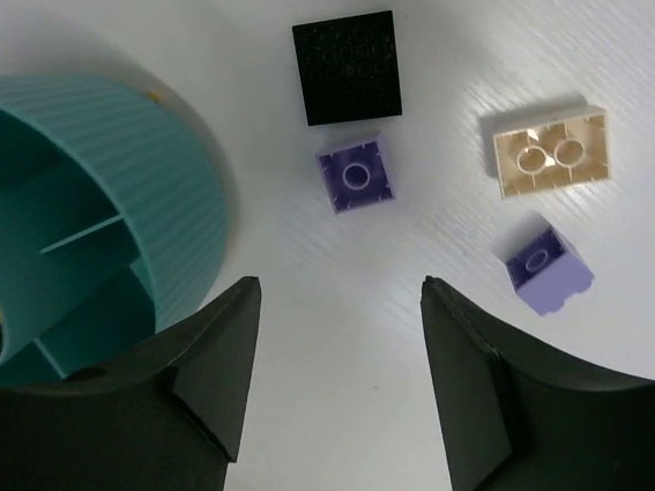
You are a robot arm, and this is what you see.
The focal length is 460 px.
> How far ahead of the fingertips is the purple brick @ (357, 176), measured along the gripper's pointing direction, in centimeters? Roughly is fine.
8 cm.
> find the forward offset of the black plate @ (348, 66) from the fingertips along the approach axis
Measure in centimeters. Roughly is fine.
12 cm.
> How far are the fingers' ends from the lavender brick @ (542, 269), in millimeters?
116 mm.
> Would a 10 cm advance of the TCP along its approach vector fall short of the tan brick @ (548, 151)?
No.
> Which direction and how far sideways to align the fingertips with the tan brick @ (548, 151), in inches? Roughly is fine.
Right: 4 in.
